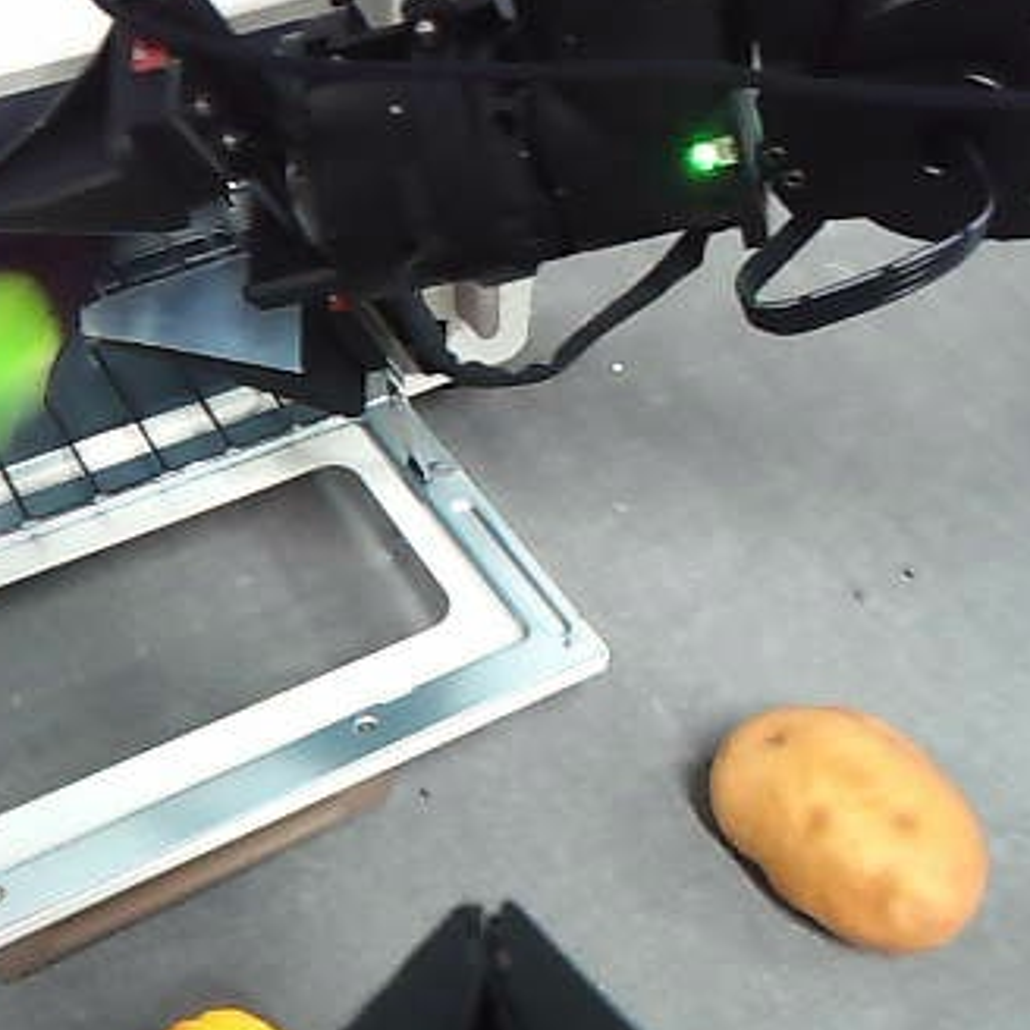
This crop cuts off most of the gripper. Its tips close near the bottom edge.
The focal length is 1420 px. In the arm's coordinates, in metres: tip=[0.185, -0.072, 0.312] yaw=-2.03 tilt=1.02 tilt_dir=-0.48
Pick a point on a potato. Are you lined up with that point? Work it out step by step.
Potato: pixel (855, 827)
Where the gripper would land if it went straight down: below the image
Offset right in the image ≈ 0.120 m
Offset up in the image ≈ 0.174 m
Image right, in the arm's axes = (cos(yaw), sin(yaw)) = (cos(-2.03), sin(-2.03)) = (-0.443, -0.896)
Image up, in the arm's axes = (-sin(yaw), cos(yaw)) = (0.896, -0.443)
Move = offset right × image right + offset up × image up = 0.120 × (-0.443, -0.896) + 0.174 × (0.896, -0.443) = (0.103, -0.185) m
New position = tip + move = (0.185, -0.072) + (0.103, -0.185) = (0.288, -0.257) m
Distance to move = √(0.103² + (-0.185)²) = 0.212 m
Lined up (within 0.02 m)? 0.212 ≥ 0.02, so no
